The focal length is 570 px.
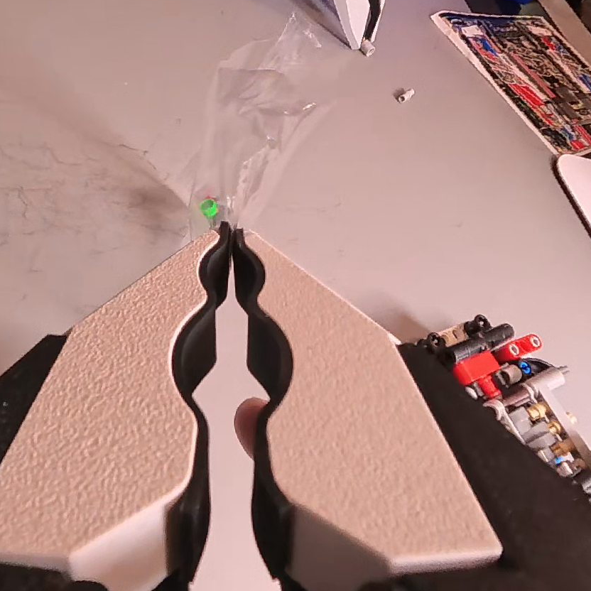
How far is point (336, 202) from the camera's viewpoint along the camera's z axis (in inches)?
11.73

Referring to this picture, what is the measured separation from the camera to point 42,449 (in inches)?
2.87

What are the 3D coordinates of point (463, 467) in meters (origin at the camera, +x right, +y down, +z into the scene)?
(0.021, 0.022, 0.077)

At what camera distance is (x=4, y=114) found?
226 millimetres

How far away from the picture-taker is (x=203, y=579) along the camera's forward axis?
172 mm

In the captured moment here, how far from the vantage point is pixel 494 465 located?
0.078 m

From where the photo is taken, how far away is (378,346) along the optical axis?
0.096m

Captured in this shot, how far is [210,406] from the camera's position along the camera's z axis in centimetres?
20.3

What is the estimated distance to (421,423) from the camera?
83 mm

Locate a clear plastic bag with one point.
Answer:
(256, 105)
